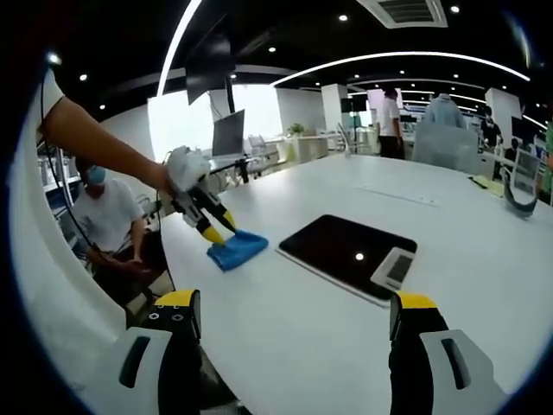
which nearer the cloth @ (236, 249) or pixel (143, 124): cloth @ (236, 249)
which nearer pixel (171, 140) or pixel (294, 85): pixel (171, 140)
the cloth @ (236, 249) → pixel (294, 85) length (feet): 20.9
